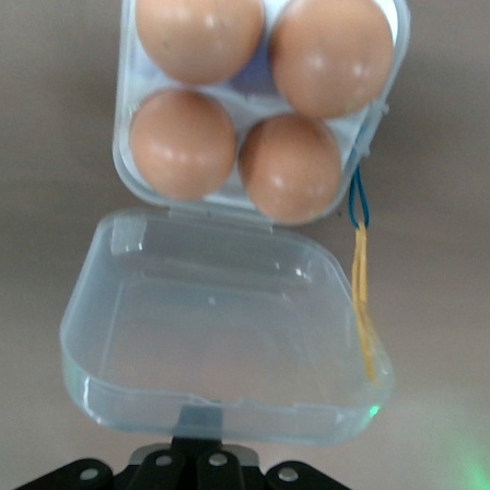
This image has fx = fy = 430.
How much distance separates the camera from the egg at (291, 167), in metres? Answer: About 0.171 m.
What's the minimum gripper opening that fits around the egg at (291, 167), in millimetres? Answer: About 42 mm.
